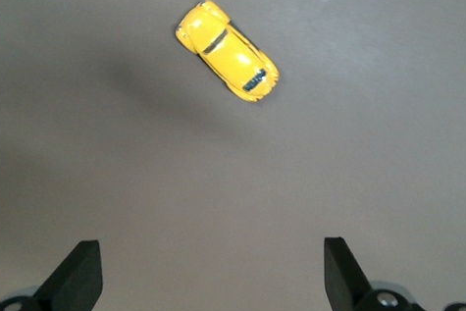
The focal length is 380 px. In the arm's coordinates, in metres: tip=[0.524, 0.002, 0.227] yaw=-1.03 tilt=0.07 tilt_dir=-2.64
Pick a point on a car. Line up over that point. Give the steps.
Car: at (207, 30)
Spot straight below the gripper: (226, 123)
Gap right in the image ≈ -0.014 m
Gap up in the image ≈ 0.091 m
Image right, in the arm's axes = (cos(yaw), sin(yaw)) = (cos(-1.03), sin(-1.03)) = (0.515, -0.857)
Image up, in the arm's axes = (-sin(yaw), cos(yaw)) = (0.857, 0.515)
Move = gap right × image right + gap up × image up = -0.014 × (0.515, -0.857) + 0.091 × (0.857, 0.515) = (0.071, 0.059) m
New position = tip + move = (0.524, 0.002) + (0.071, 0.059) = (0.595, 0.061) m
Distance to move = √(0.071² + 0.059²) = 0.092 m
Lined up already (within 0.02 m)? 0.092 ≥ 0.02, so no
